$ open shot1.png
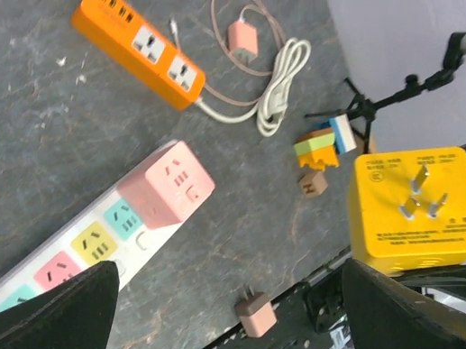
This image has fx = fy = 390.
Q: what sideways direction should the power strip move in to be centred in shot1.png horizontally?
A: right
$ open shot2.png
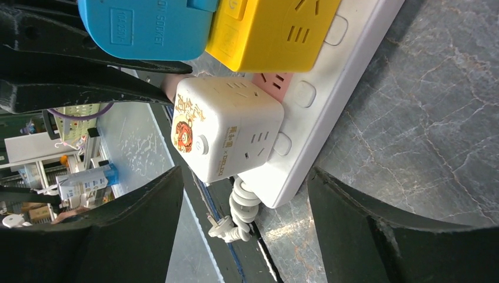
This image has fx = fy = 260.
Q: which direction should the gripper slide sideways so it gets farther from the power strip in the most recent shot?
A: left
